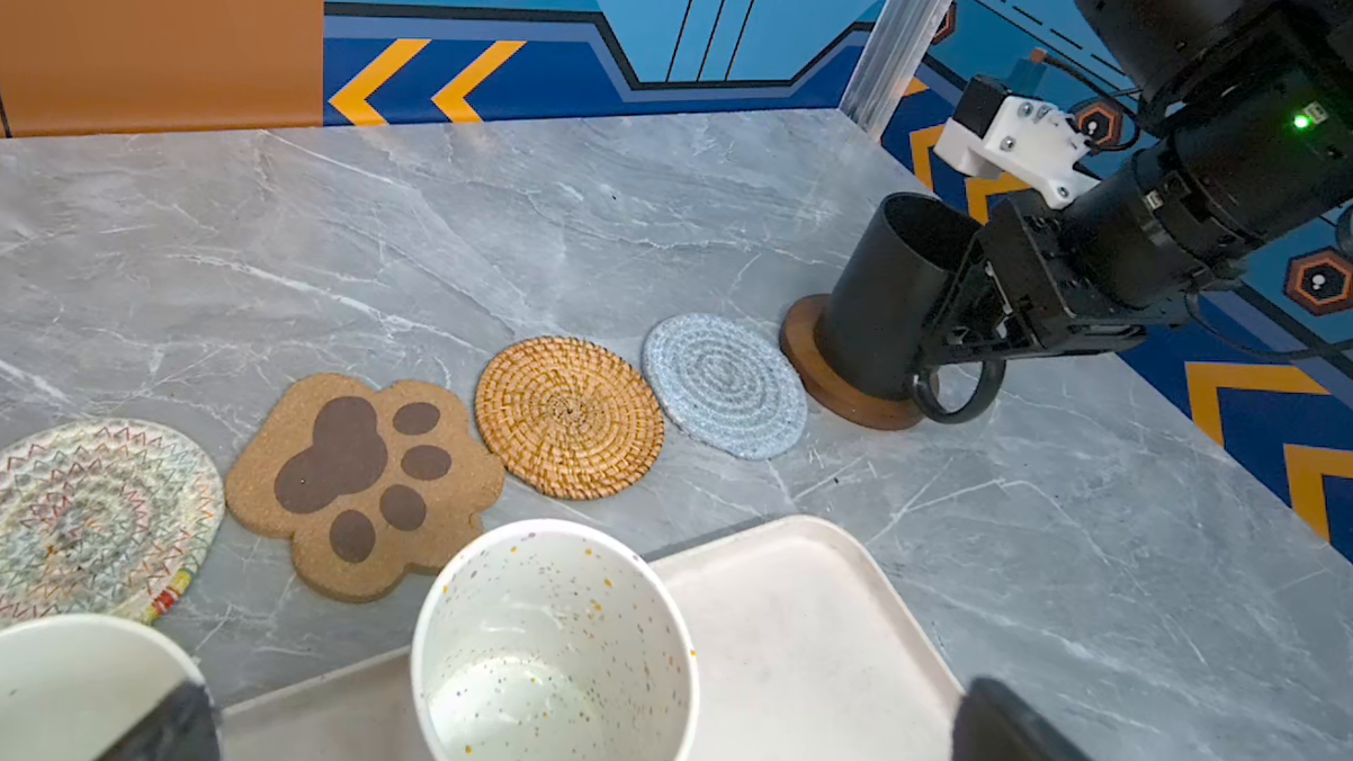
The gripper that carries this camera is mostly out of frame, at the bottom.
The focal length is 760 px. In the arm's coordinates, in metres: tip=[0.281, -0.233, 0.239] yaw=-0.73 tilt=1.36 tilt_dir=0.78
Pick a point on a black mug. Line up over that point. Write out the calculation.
Black mug: at (881, 286)
Going straight down, the gripper lands: below the picture
Offset right in the picture ≈ 0.222 m
Offset up in the picture ≈ 0.311 m
Picture right, in the arm's axes = (cos(yaw), sin(yaw)) = (cos(-0.73), sin(-0.73)) = (0.745, -0.667)
Picture up, in the arm's axes = (-sin(yaw), cos(yaw)) = (0.667, 0.745)
Move = offset right × picture right + offset up × picture up = 0.222 × (0.745, -0.667) + 0.311 × (0.667, 0.745) = (0.373, 0.084) m
New position = tip + move = (0.281, -0.233) + (0.373, 0.084) = (0.654, -0.149) m
Distance to move = √(0.373² + 0.084²) = 0.382 m
Lined up to begin with (within 0.02 m)? 0.382 ≥ 0.02, so no
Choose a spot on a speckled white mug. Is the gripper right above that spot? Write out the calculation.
Speckled white mug: at (552, 686)
Going straight down, the gripper lands: below the picture
Offset right in the picture ≈ 0.044 m
Offset up in the picture ≈ 0.105 m
Picture right, in the arm's axes = (cos(yaw), sin(yaw)) = (cos(-0.73), sin(-0.73)) = (0.745, -0.667)
Picture up, in the arm's axes = (-sin(yaw), cos(yaw)) = (0.667, 0.745)
Move = offset right × picture right + offset up × picture up = 0.044 × (0.745, -0.667) + 0.105 × (0.667, 0.745) = (0.103, 0.049) m
New position = tip + move = (0.281, -0.233) + (0.103, 0.049) = (0.384, -0.184) m
Distance to move = √(0.103² + 0.049²) = 0.114 m
Lined up (within 0.02 m)? 0.114 ≥ 0.02, so no
